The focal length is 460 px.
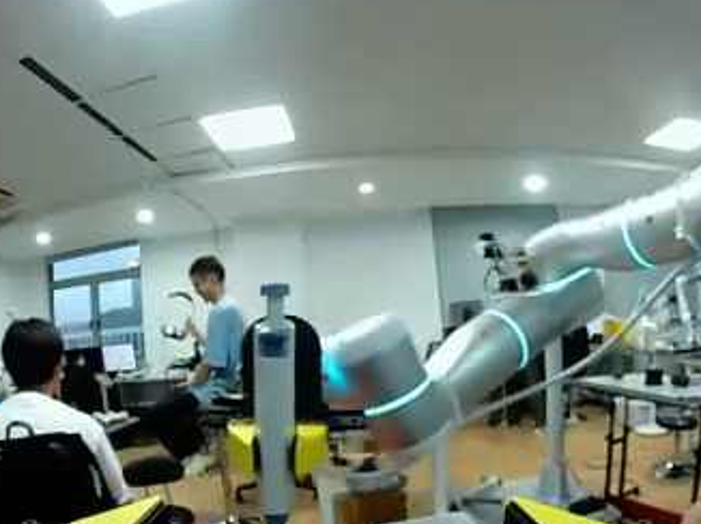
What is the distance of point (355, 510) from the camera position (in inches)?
82.40

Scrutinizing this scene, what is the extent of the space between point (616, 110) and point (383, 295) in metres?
3.298

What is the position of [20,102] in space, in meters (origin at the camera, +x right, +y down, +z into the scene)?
(-1.895, -1.043, 2.059)

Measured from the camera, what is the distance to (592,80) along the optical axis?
2.649 metres

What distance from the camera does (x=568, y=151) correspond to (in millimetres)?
3975

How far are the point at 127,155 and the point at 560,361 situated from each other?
3.337 meters

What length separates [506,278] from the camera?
228.2 centimetres

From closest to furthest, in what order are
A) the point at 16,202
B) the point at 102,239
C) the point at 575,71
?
1. the point at 575,71
2. the point at 16,202
3. the point at 102,239

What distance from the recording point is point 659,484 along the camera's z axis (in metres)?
2.196

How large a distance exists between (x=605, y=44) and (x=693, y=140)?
204.0 centimetres

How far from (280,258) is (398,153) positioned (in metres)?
2.028

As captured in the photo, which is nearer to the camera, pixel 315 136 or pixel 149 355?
pixel 315 136

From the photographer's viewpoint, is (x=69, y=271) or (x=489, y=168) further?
(x=69, y=271)

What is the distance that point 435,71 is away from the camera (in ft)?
8.790

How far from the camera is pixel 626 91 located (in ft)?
8.890

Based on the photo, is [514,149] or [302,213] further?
[302,213]

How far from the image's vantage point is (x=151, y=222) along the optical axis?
4825 mm

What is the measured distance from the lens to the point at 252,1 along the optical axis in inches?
72.91

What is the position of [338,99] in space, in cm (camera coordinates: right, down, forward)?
(-7.2, -110.8, 296.7)

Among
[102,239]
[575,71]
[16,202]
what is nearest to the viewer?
[575,71]

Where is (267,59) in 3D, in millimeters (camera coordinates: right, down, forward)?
(-448, -1166, 2379)

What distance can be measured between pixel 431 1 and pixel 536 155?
2.433 meters

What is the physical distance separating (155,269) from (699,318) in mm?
6429
